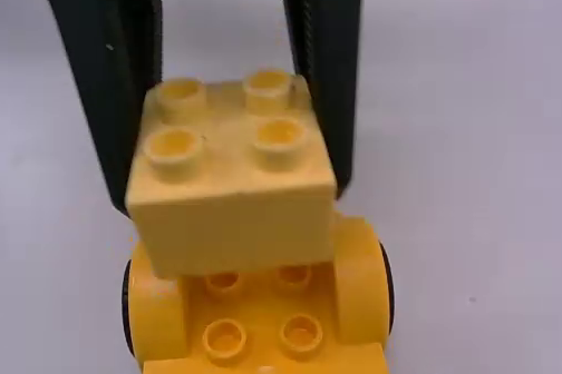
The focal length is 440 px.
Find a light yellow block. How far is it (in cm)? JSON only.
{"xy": [232, 186], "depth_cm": 6.9}
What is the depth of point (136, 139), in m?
0.076
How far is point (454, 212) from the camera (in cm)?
14.7
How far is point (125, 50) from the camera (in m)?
0.071
